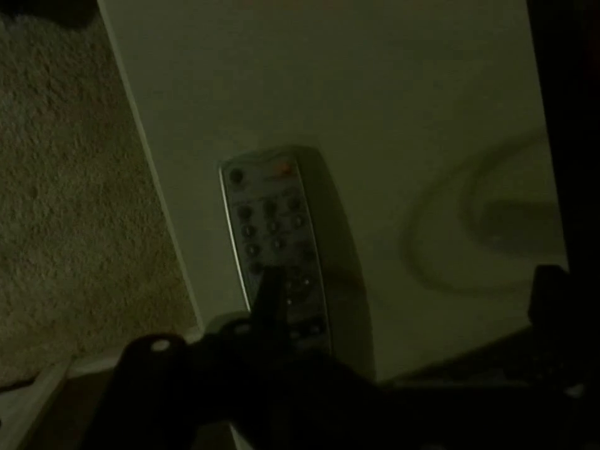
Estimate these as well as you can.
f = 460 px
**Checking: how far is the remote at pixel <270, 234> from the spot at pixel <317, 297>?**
around 4.5 cm

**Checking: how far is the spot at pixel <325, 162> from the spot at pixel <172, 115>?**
around 9.0 cm

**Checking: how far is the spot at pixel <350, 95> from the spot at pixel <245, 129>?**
around 6.6 cm

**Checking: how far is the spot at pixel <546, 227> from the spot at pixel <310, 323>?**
around 18.3 cm

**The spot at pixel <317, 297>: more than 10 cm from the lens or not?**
yes

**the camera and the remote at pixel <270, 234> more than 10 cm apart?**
yes

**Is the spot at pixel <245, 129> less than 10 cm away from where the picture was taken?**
no

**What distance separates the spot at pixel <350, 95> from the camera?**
around 27.6 cm

